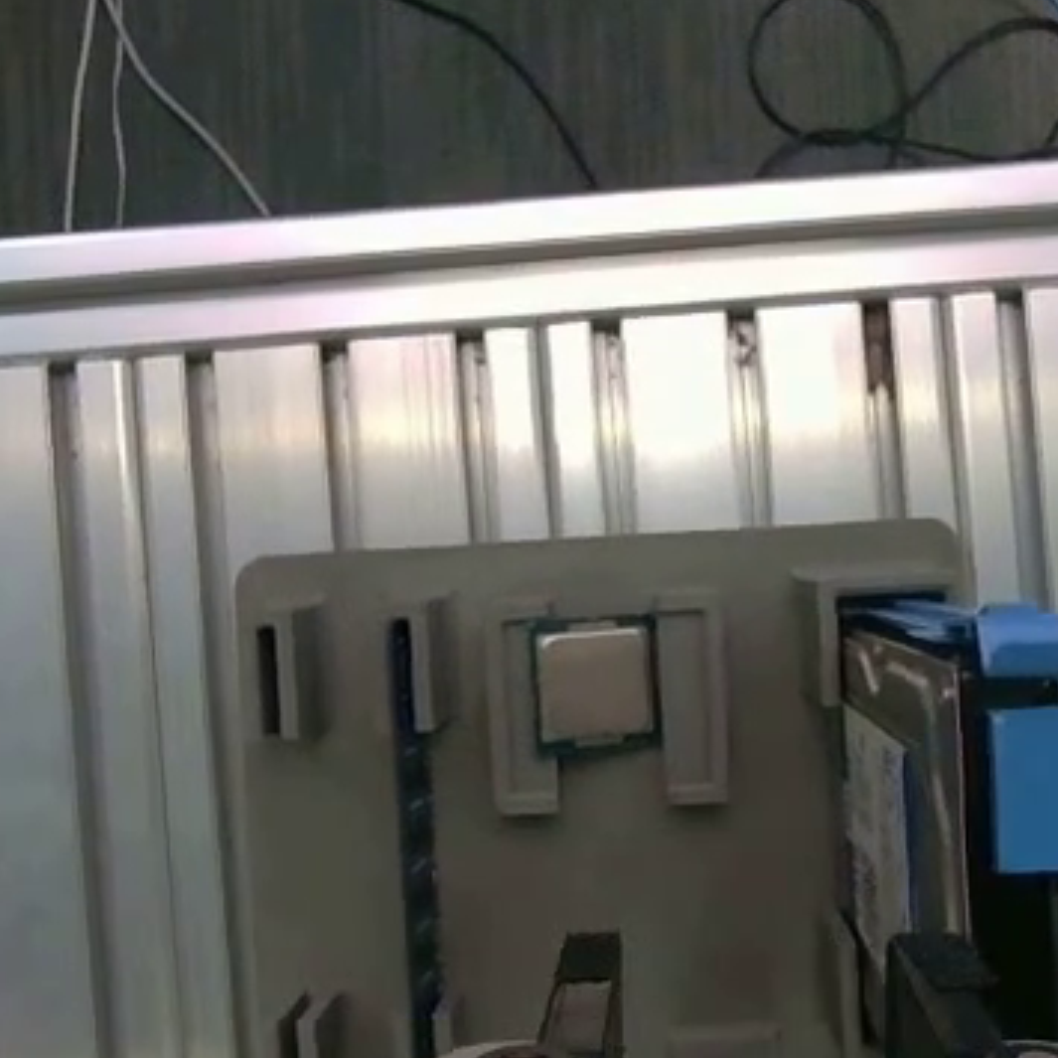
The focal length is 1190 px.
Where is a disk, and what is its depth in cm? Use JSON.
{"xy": [913, 755], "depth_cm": 22.3}
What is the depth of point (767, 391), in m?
0.350
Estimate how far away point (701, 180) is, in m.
1.201
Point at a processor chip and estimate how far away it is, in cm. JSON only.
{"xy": [594, 683], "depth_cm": 32.8}
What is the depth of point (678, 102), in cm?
120.1
